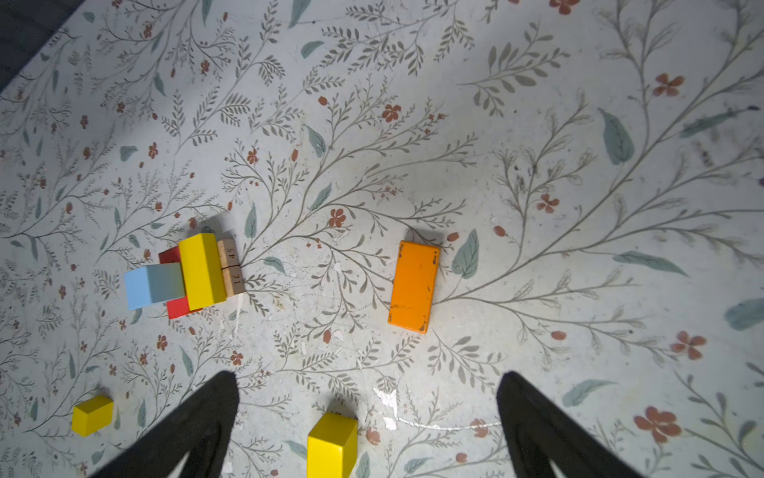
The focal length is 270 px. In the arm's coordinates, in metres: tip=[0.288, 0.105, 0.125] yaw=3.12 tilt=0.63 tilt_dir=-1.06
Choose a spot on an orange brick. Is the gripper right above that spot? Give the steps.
Orange brick: pixel (418, 257)
Where the gripper would land: (415, 319)
Offset right in the picture ≈ 0.002 m
Offset up in the picture ≈ 0.041 m
Picture right, in the arm's axes = (cos(yaw), sin(yaw)) = (cos(3.12), sin(3.12)) = (-1.000, 0.022)
Picture up, in the arm's axes = (-sin(yaw), cos(yaw)) = (-0.022, -1.000)
Move = offset right × picture right + offset up × picture up = 0.002 × (-1.000, 0.022) + 0.041 × (-0.022, -1.000) = (-0.003, -0.041) m
New position = tip + move = (0.288, 0.105) + (-0.003, -0.041) = (0.285, 0.064) m
Distance to move = √((-0.003)² + (-0.041)²) = 0.041 m
Lined up (within 0.02 m)? 0.041 ≥ 0.02, so no
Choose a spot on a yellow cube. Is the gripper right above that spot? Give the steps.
Yellow cube: pixel (91, 417)
Where the gripper would land: (415, 319)
Offset right in the picture ≈ -0.363 m
Offset up in the picture ≈ -0.127 m
Picture right, in the arm's axes = (cos(yaw), sin(yaw)) = (cos(3.12), sin(3.12)) = (-1.000, 0.022)
Picture up, in the arm's axes = (-sin(yaw), cos(yaw)) = (-0.022, -1.000)
Move = offset right × picture right + offset up × picture up = -0.363 × (-1.000, 0.022) + (-0.127) × (-0.022, -1.000) = (0.366, 0.119) m
New position = tip + move = (0.288, 0.105) + (0.366, 0.119) = (0.654, 0.224) m
Distance to move = √(0.366² + 0.119²) = 0.385 m
Lined up (within 0.02 m)? 0.385 ≥ 0.02, so no
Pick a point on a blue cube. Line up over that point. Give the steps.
Blue cube: pixel (152, 283)
Where the gripper would land: (415, 319)
Offset right in the picture ≈ -0.207 m
Offset up in the picture ≈ 0.022 m
Picture right, in the arm's axes = (cos(yaw), sin(yaw)) = (cos(3.12), sin(3.12)) = (-1.000, 0.022)
Picture up, in the arm's axes = (-sin(yaw), cos(yaw)) = (-0.022, -1.000)
Move = offset right × picture right + offset up × picture up = -0.207 × (-1.000, 0.022) + 0.022 × (-0.022, -1.000) = (0.207, -0.027) m
New position = tip + move = (0.288, 0.105) + (0.207, -0.027) = (0.495, 0.078) m
Distance to move = √(0.207² + (-0.027)²) = 0.209 m
Already lined up (within 0.02 m)? 0.209 ≥ 0.02, so no
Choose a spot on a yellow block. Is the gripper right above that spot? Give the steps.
Yellow block: pixel (332, 437)
Where the gripper would land: (415, 319)
Offset right in the picture ≈ -0.062 m
Offset up in the picture ≈ -0.083 m
Picture right, in the arm's axes = (cos(yaw), sin(yaw)) = (cos(3.12), sin(3.12)) = (-1.000, 0.022)
Picture up, in the arm's axes = (-sin(yaw), cos(yaw)) = (-0.022, -1.000)
Move = offset right × picture right + offset up × picture up = -0.062 × (-1.000, 0.022) + (-0.083) × (-0.022, -1.000) = (0.064, 0.082) m
New position = tip + move = (0.288, 0.105) + (0.064, 0.082) = (0.352, 0.187) m
Distance to move = √(0.064² + 0.082²) = 0.104 m
Lined up (within 0.02 m)? 0.104 ≥ 0.02, so no
